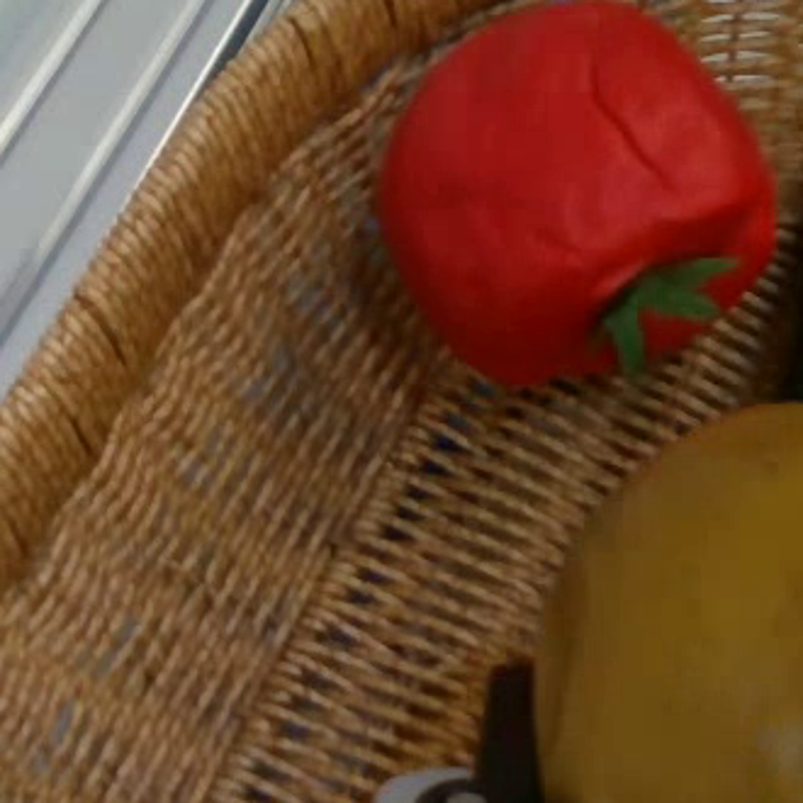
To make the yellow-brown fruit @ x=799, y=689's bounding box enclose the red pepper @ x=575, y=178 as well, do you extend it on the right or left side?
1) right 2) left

2

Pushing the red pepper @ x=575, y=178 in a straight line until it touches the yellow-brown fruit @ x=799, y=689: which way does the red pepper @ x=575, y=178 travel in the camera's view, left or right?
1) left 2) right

2

